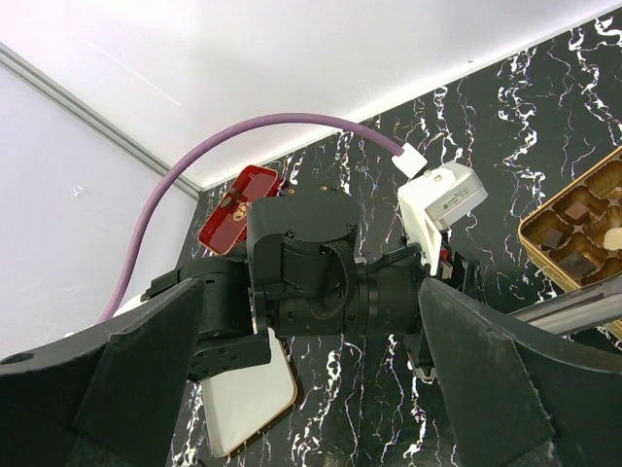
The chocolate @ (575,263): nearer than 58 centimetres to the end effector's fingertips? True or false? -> True
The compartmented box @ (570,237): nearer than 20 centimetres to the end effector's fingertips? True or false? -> False
